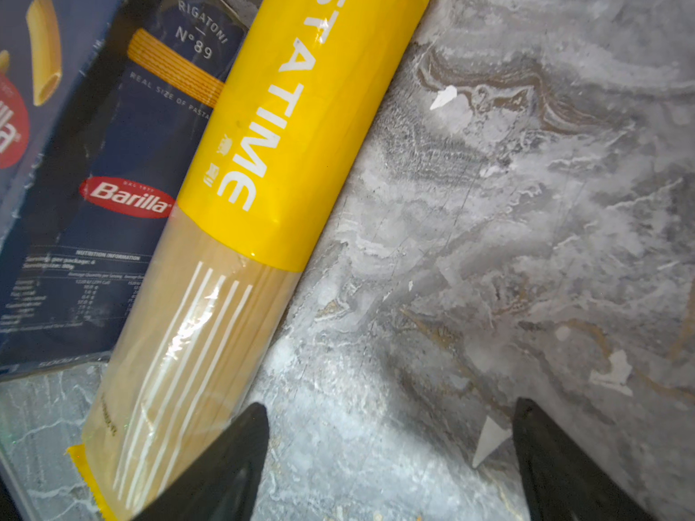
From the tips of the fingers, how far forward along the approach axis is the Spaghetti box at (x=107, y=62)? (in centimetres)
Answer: 7.2 centimetres
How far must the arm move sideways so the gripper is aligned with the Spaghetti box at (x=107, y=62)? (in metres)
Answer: left: 0.105 metres
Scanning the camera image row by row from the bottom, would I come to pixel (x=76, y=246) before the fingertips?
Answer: no
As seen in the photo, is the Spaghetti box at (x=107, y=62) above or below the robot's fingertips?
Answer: above
